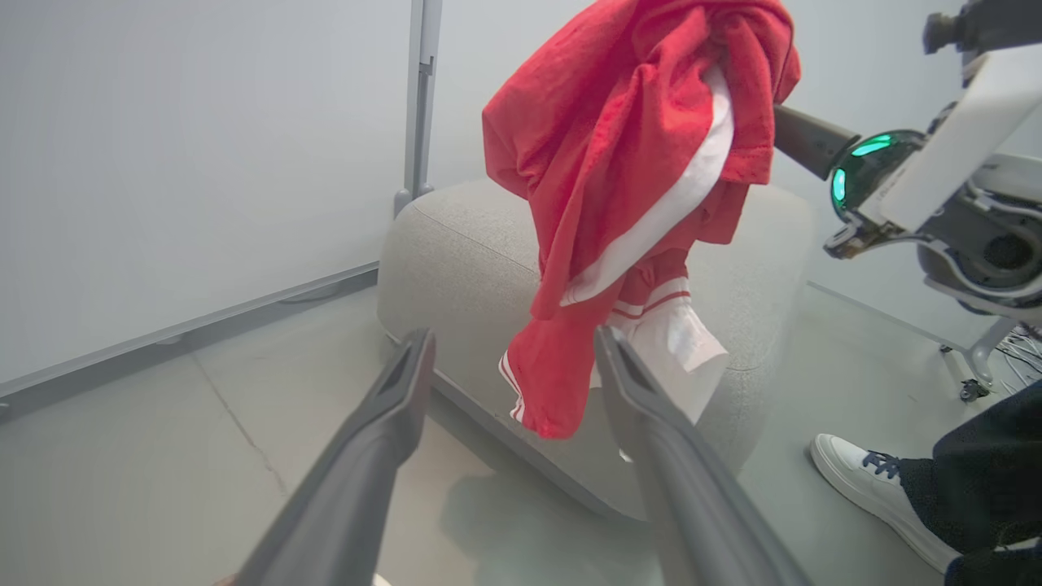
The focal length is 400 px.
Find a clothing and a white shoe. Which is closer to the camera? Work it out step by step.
Clothing: at (628, 119), depth ≈ 18.2 cm
White shoe: at (859, 470), depth ≈ 64.1 cm
Compare the depths: 18.2 < 64.1
Closer: clothing
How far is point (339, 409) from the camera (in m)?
0.614
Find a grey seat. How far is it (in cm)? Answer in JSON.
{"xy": [461, 251], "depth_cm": 49.6}
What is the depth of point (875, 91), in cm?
102.7
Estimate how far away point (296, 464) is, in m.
0.530
